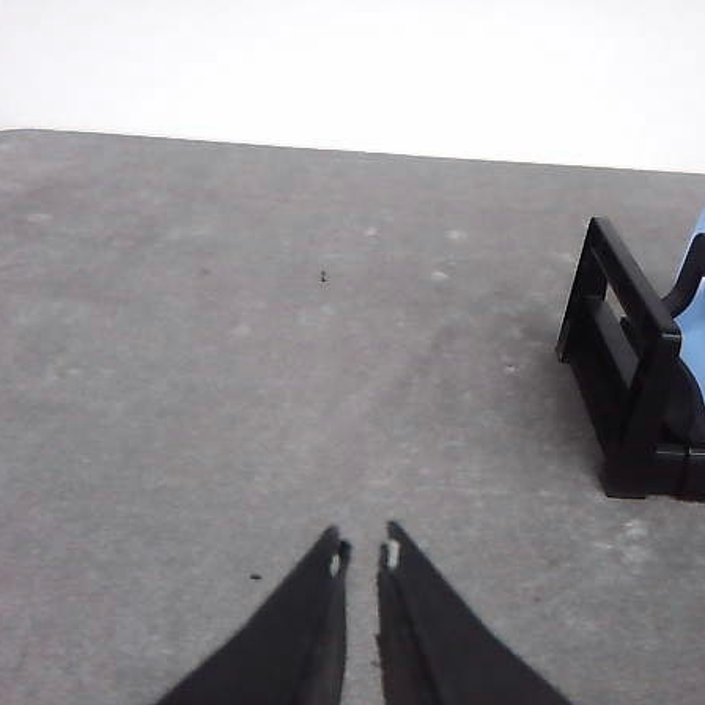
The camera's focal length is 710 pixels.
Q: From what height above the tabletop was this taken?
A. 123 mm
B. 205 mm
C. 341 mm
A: B
